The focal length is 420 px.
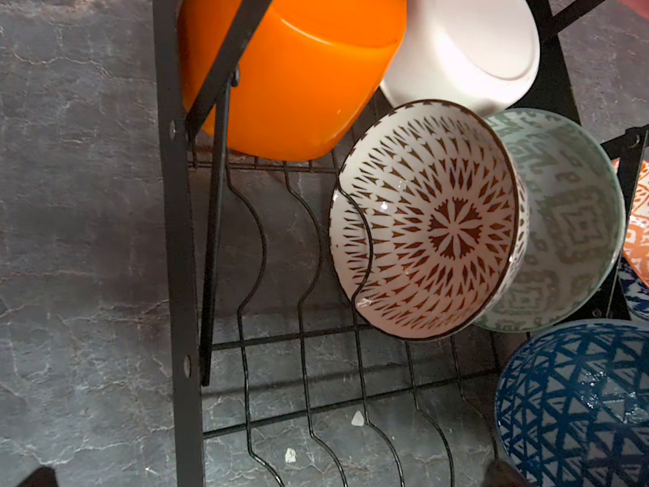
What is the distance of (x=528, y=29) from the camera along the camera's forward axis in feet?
0.978

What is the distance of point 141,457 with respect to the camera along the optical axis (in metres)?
0.198

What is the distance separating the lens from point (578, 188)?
0.264 metres

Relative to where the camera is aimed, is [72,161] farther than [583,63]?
No

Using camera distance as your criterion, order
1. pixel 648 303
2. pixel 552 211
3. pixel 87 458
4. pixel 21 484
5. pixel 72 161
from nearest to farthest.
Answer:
pixel 21 484, pixel 87 458, pixel 72 161, pixel 552 211, pixel 648 303

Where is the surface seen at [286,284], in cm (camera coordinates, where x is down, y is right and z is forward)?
(2.3, -2.5, 25.8)

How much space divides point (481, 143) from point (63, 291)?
217mm

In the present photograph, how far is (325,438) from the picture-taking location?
0.249 metres

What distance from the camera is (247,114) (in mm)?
203

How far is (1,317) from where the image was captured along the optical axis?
0.589 ft

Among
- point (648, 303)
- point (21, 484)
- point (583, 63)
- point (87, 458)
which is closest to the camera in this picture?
point (21, 484)

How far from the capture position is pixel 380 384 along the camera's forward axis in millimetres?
276

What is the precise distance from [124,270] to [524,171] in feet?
0.823

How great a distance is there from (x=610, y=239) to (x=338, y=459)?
0.178 m

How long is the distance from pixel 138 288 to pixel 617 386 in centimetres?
27.5

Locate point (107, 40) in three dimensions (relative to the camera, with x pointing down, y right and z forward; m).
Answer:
(-0.110, -0.127, 0.232)

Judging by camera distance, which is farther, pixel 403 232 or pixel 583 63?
pixel 583 63

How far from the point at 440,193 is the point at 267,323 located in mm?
125

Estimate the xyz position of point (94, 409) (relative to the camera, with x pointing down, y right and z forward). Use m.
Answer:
(0.075, -0.111, 0.192)

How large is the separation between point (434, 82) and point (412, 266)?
0.105m

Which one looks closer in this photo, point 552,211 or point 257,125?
point 257,125

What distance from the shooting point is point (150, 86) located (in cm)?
24.0

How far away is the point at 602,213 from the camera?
0.235 metres
